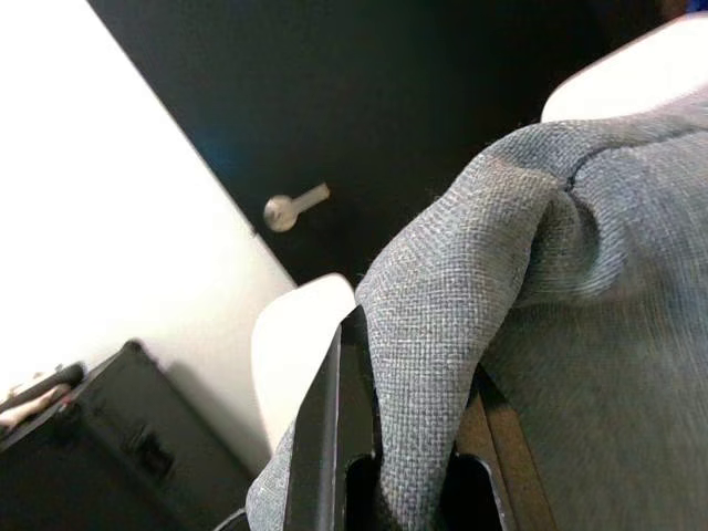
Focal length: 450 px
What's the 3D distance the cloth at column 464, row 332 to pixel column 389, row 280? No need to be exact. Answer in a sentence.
As the crow flies, the cloth at column 464, row 332 to pixel column 389, row 280 is 2 centimetres.

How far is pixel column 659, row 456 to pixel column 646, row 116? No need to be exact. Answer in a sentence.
Between pixel column 659, row 456 and pixel column 646, row 116, the distance is 8 centimetres.

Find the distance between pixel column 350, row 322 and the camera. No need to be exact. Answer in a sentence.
The estimated depth of pixel column 350, row 322 from the camera is 9 centimetres.

